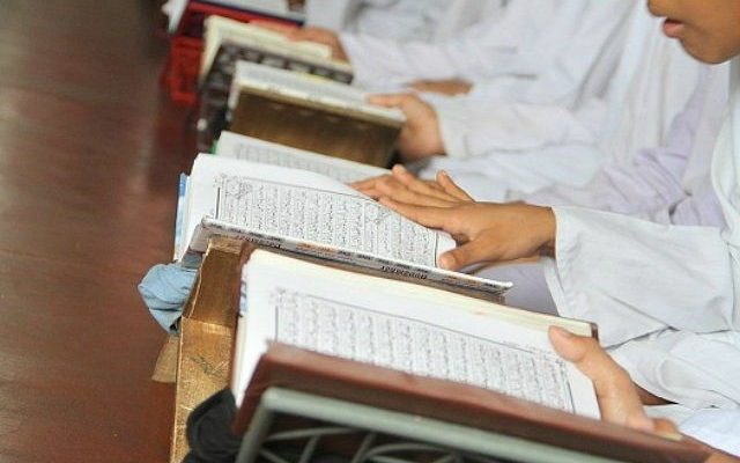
In this picture, how far from the camera is the brown book cover @ (315, 126)? Approximately 1.94 m
From end to end, how long is the printed page @ (406, 331)? Approximately 0.24 m
Tell which is farther away: the printed page @ (406, 331) or the white sleeve @ (642, 274). The white sleeve
